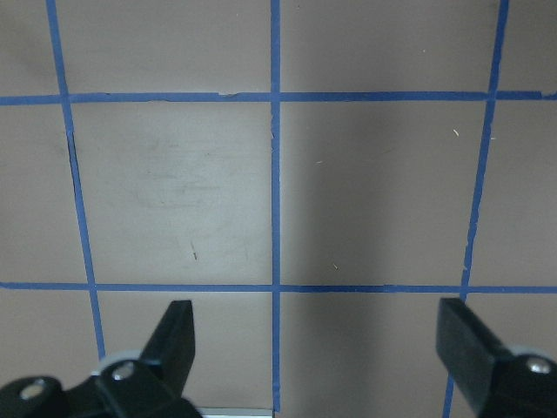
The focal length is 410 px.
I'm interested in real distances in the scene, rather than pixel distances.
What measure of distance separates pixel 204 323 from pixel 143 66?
330 mm

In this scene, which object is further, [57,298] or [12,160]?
[57,298]

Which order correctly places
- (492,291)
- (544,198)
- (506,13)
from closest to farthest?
(506,13), (544,198), (492,291)

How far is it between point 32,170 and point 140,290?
0.197m

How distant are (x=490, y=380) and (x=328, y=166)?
1.265ft

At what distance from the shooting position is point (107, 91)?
1.514ft

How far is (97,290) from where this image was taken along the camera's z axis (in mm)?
536

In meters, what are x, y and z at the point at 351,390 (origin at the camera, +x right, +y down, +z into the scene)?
(0.092, 0.257, 0.573)

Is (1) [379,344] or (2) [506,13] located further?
(1) [379,344]

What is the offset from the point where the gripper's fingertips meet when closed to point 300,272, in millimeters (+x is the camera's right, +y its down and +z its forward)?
(8, 44, 362)

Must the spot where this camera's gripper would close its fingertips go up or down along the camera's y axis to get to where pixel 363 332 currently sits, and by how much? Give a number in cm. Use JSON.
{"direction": "down", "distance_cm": 12.8}

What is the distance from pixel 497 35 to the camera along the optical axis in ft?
1.427

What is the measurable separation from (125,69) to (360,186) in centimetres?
30.0

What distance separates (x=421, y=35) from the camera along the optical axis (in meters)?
0.437

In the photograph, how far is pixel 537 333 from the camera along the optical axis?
0.539 m

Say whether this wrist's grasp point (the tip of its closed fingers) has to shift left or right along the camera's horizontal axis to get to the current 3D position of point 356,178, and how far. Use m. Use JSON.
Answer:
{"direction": "right", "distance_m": 0.073}

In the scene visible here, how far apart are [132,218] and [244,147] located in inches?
6.55

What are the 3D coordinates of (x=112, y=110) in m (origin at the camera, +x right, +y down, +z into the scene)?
(-0.199, -0.112, 0.468)

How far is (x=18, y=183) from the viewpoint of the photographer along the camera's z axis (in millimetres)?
495

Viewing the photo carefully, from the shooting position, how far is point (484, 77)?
448 mm

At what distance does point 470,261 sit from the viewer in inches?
20.13

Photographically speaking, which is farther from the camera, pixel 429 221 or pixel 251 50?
pixel 429 221

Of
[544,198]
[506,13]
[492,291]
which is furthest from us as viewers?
[492,291]

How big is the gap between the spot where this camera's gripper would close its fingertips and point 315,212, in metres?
0.341

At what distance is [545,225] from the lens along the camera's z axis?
1.624 ft

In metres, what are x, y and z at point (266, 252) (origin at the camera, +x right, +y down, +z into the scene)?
(-0.024, 0.057, 0.515)

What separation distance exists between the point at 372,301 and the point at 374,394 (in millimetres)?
147
